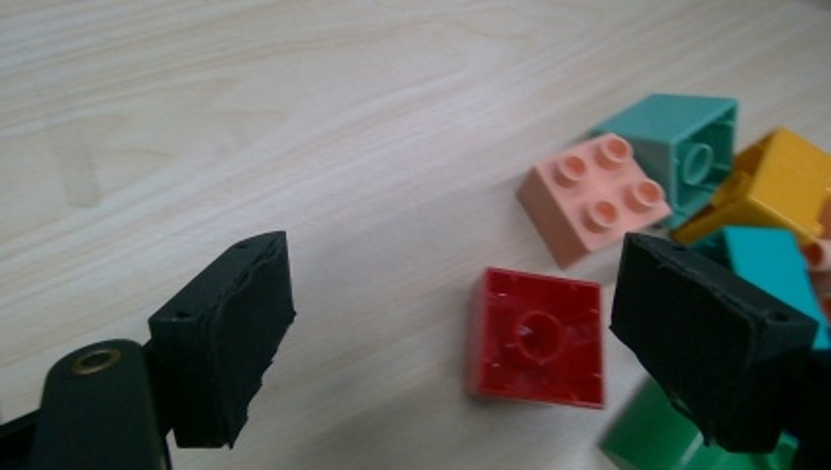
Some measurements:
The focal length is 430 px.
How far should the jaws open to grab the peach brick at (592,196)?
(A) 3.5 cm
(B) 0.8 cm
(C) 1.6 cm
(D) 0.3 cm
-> A
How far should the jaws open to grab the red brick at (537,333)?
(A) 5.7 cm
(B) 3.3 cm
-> B
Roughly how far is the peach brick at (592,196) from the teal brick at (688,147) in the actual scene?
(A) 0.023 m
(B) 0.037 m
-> B
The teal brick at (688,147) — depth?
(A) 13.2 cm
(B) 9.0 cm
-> A
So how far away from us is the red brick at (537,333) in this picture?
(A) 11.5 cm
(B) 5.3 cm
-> A
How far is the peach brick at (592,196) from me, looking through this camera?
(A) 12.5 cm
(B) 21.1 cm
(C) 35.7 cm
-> A
